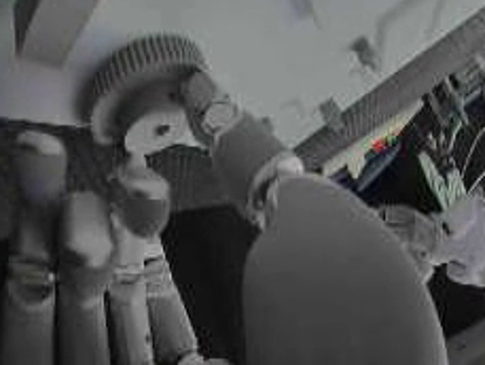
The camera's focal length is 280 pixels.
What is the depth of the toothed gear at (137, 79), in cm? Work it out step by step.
Physical size ~ 4.9 cm
Endpoints: (89, 121), (185, 38)
Size in pixels = sqrt((185 - 89)**2 + (121 - 38)**2) = 127 px
Distance = focal length * physical size / size in pixels = 280 * 4.9 / 127 = 10.8 cm
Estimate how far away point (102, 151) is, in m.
0.168
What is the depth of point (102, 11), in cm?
8.3
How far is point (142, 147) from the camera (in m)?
0.131
